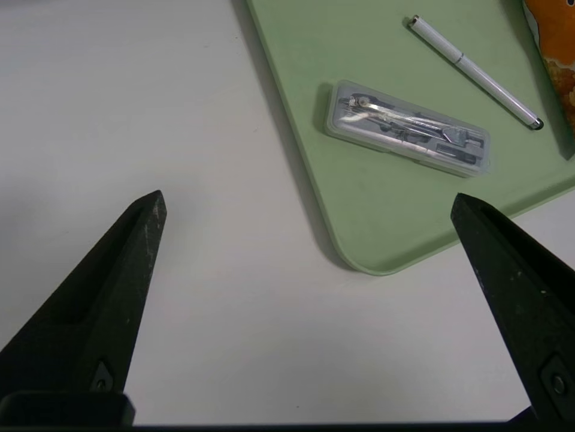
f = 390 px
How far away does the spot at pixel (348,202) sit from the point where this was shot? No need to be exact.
I'd estimate 26 cm.

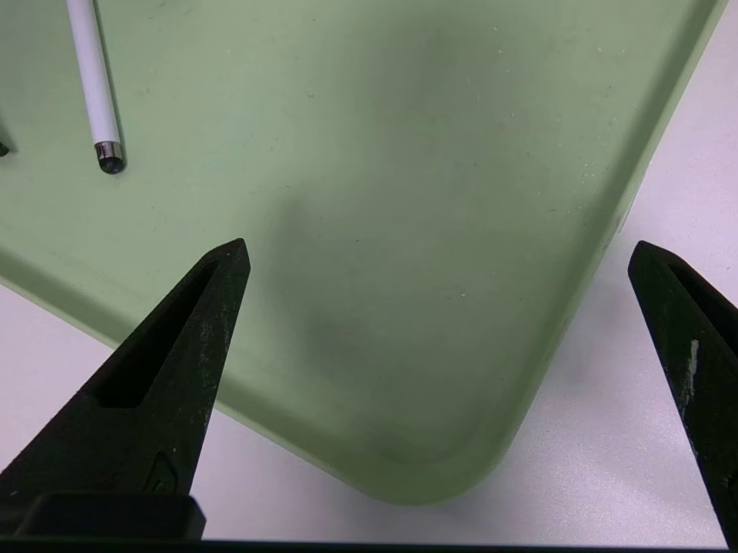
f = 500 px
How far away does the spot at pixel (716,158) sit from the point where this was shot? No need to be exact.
I'd estimate 15 cm.

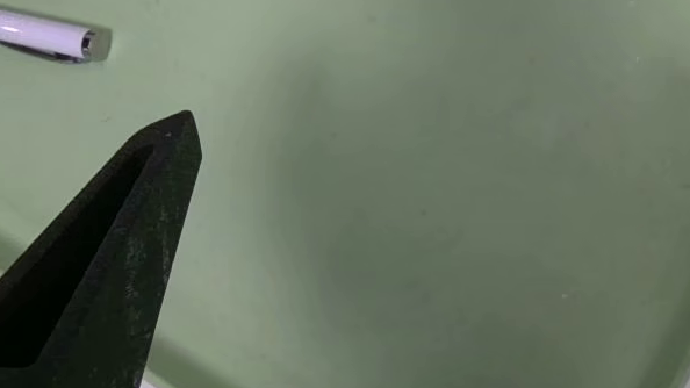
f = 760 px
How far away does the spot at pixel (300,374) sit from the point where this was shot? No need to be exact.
I'd estimate 20 cm.

